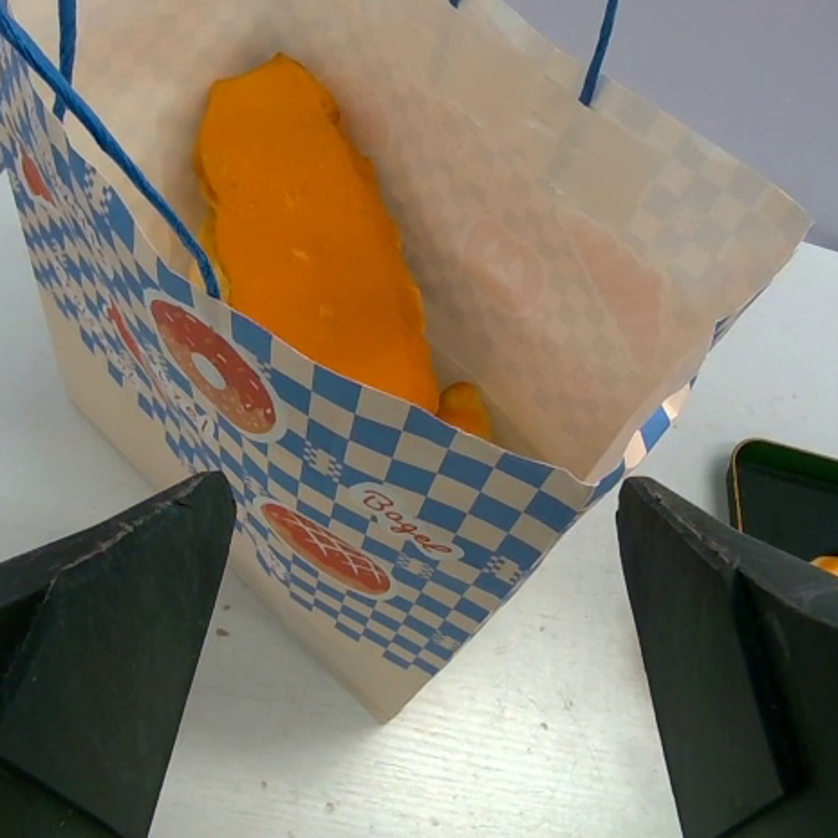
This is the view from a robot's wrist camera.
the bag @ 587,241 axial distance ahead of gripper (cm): 16.8
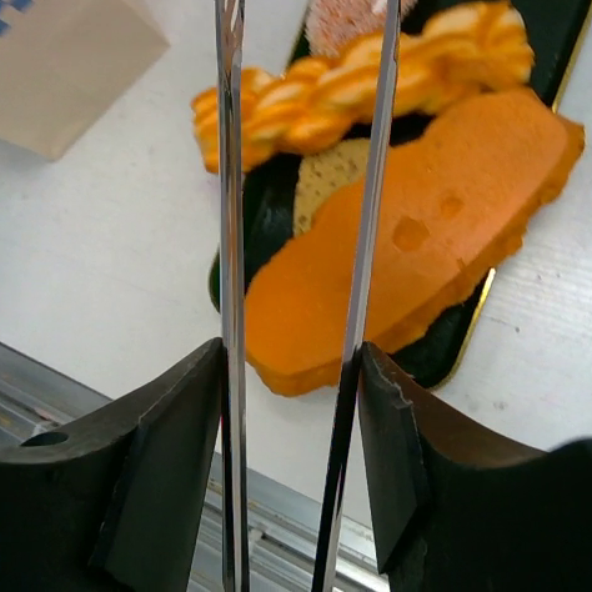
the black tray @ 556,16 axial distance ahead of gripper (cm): 25.4
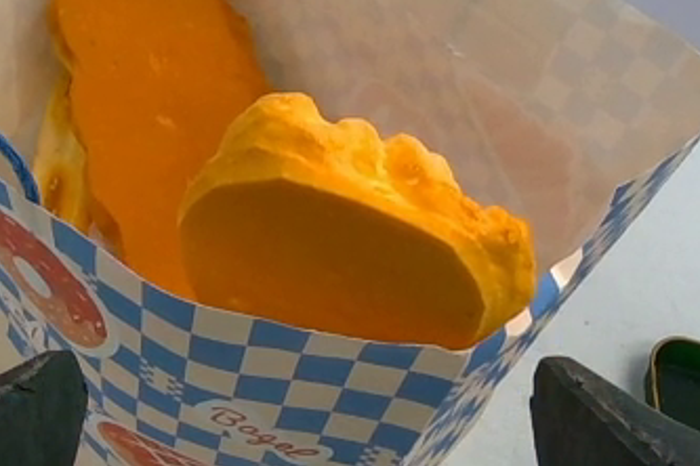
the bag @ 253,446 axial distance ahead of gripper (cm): 2.1
